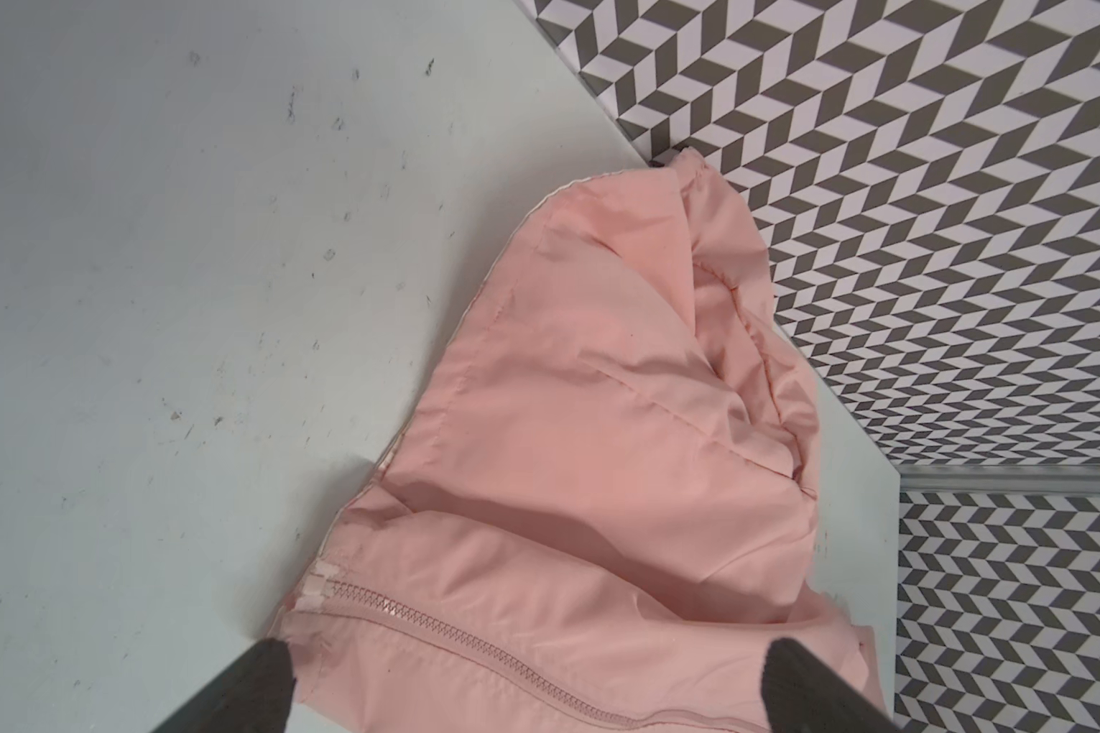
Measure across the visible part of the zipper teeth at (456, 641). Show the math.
Actual size ~ 19.5 cm
Edges: (326, 580), (636, 726)
Apparent size = sqrt((636 - 326)**2 + (726 - 580)**2) = 343 px
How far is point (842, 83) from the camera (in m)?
0.353
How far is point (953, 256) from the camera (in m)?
0.452
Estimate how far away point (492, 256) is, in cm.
34.1
